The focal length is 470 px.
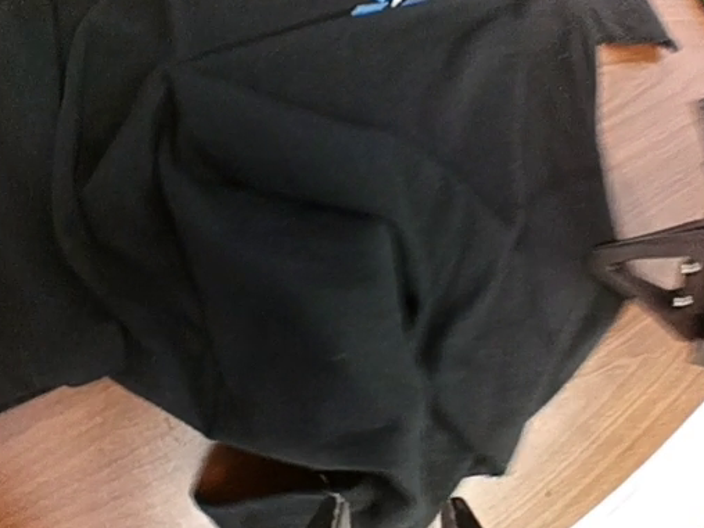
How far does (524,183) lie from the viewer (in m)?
0.264

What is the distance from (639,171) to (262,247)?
27.2 cm

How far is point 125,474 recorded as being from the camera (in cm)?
20.3

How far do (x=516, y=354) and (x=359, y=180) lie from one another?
0.132 metres

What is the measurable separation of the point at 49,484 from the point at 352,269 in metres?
0.200

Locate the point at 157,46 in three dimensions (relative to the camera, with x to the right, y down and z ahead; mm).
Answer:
(-106, -116, 218)

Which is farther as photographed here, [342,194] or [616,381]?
[616,381]

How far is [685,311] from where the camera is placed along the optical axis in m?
0.220

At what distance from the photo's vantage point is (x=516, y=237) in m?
0.261

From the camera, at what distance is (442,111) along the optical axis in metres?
0.254

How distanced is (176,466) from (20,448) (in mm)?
88

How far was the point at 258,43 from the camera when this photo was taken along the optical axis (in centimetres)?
23.2

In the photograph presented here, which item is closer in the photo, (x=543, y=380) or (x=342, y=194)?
(x=342, y=194)

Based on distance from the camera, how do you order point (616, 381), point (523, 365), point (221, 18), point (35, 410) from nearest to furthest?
point (35, 410), point (221, 18), point (523, 365), point (616, 381)

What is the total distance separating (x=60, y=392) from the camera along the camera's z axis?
198 mm

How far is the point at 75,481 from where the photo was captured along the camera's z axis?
19.6 centimetres

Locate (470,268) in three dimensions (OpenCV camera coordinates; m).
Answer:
(0.065, 0.002, 0.252)

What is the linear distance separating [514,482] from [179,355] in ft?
0.693

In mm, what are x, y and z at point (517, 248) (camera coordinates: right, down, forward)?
(97, -9, 261)

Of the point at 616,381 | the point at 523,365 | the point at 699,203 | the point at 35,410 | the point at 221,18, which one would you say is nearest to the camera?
the point at 35,410

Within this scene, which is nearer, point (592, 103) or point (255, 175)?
point (255, 175)

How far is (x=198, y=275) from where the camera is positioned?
21.7 cm

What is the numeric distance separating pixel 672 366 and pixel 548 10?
0.942 feet
